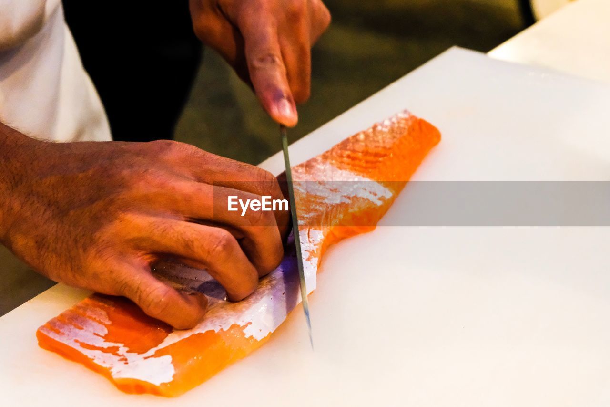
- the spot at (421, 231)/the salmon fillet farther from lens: the spot at (421, 231)
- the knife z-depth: 0.528 meters
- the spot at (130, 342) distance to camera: 0.532 meters
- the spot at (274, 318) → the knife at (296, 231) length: 0.060 meters
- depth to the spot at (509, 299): 0.565 meters
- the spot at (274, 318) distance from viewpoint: 0.542 meters
